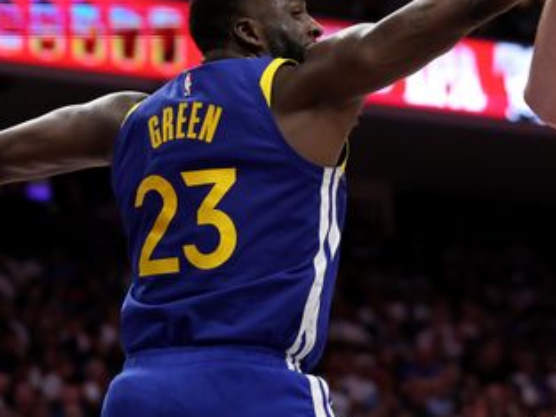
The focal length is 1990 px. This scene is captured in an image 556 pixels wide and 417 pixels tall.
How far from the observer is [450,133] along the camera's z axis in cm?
2331

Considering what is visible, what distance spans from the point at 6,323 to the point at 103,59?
3175mm

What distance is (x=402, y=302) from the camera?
21441 millimetres

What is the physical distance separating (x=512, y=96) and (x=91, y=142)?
15.9 meters

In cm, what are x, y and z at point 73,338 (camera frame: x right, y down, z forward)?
(-177, 112, 1742)

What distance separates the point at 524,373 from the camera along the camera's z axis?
20367 millimetres

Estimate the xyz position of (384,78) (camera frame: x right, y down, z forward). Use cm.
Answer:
(27, -33, 503)

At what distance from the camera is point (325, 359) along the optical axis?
1892cm

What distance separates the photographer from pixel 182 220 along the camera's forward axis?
5.17 m

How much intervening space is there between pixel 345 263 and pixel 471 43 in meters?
2.95

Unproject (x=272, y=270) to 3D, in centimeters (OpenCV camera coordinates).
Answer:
(-1, 16, 511)

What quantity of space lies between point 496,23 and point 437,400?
5526 millimetres

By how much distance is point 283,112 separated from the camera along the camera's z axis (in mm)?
5164

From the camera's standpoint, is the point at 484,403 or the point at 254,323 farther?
the point at 484,403

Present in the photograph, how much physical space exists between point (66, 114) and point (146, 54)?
13548mm

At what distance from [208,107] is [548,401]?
15495 millimetres

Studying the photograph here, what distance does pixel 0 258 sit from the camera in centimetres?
1850

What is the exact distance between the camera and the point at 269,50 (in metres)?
5.40

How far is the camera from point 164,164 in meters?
5.22
